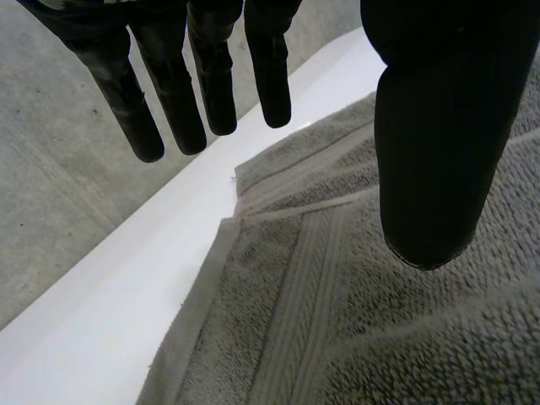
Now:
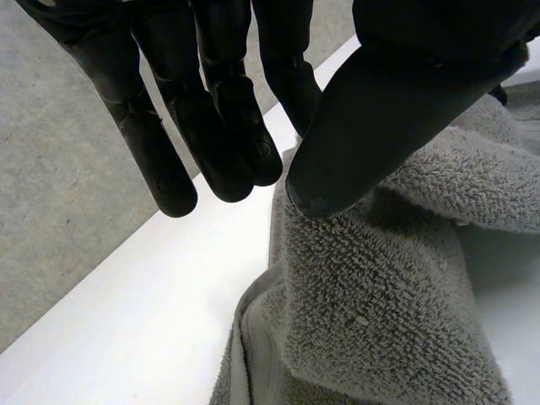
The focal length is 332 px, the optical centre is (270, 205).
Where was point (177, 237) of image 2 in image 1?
[83, 307]
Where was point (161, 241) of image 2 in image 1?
[60, 316]
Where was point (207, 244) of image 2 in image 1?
[122, 315]
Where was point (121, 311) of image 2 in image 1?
out of view
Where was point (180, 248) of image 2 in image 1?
[82, 326]
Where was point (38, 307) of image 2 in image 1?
out of view
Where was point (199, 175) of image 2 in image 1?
[133, 214]
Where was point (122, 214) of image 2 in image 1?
[11, 278]
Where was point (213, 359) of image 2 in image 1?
out of view
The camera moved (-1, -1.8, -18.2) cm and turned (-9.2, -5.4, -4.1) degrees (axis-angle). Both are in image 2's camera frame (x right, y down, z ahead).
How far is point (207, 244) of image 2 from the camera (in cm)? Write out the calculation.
Same point in image 1: (122, 315)
Lens distortion: small
With the camera's turn undone = (122, 315) rotated by (9.2, 5.4, 4.1) degrees = (158, 247)
Shift in x = 158 - 207 = -49 px
Pixels from centre = 158 - 270 = -112 px
Depth = (focal length · move right - pixels from centre · move ahead) / shift = (332 · (-1) - (-112) · (-18.2)) / (-49) = (-332 - 2038.4) / (-49) = -2370.4 / (-49) = 48.4 cm
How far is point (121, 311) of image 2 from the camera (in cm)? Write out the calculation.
Same point in image 1: out of view, so can't triangulate
Estimated depth ≈ 46.8 cm
